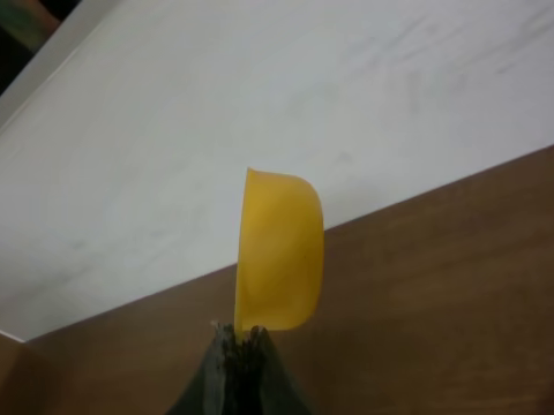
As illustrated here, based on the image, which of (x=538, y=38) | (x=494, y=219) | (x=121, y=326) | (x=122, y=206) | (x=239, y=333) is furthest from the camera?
(x=121, y=326)

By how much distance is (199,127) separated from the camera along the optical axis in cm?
42.2

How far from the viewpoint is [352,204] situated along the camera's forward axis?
0.49 meters

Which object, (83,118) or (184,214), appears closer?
(83,118)

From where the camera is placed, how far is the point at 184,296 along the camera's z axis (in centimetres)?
63.0

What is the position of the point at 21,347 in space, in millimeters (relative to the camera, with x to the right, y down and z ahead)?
(-661, 363, 912)

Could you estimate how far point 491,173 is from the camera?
1.424 ft

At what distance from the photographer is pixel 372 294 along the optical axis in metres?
0.42

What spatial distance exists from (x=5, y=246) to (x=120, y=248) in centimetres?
22.3

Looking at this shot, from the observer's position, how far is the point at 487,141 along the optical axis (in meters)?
0.41

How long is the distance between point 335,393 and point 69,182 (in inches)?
16.82

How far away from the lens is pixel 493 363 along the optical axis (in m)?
0.32

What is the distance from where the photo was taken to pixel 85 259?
0.63 metres

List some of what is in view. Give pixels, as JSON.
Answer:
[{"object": "yellow scoop", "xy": [279, 247]}]

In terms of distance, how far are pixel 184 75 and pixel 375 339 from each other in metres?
0.33

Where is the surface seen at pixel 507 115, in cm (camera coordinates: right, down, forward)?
(23.0, -9.2, 39.2)

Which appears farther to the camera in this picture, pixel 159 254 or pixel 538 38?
pixel 159 254

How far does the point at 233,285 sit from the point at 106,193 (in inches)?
9.09
